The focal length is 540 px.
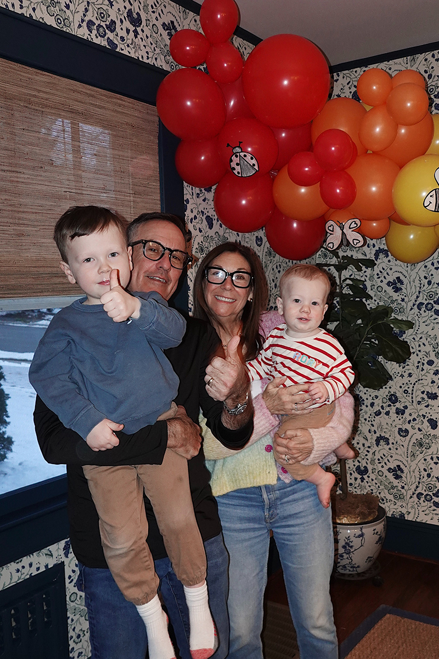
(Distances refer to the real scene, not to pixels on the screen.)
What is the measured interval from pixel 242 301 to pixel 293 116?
837 millimetres

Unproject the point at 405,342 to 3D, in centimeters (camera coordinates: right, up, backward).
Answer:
(102, -7, -296)

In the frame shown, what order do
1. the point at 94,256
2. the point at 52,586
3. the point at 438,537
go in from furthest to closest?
the point at 438,537
the point at 52,586
the point at 94,256

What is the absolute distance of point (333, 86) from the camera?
3416 mm

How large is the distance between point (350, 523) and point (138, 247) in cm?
214

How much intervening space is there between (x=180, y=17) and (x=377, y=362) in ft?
6.70

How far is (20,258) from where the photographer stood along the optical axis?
1878 mm

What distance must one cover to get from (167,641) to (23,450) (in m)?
1.01

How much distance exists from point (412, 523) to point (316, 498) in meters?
1.98

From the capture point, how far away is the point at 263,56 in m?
2.03

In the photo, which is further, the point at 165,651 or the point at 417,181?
the point at 417,181

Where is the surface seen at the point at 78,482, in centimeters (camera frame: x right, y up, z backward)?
(-37, -40, -140)

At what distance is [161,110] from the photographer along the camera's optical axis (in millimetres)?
2211

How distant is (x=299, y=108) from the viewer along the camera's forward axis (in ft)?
6.88

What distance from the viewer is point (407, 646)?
98.5 inches

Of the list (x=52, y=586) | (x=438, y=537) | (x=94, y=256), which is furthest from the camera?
(x=438, y=537)

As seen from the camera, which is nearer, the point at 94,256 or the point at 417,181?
the point at 94,256

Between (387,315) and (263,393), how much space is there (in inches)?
59.1

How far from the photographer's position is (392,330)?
2982mm

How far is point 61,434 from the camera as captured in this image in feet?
4.21

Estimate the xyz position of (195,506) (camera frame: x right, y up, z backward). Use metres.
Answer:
(-0.07, -0.49, -1.48)

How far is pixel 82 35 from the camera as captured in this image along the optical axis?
6.82ft

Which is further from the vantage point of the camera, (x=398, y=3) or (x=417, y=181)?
(x=398, y=3)
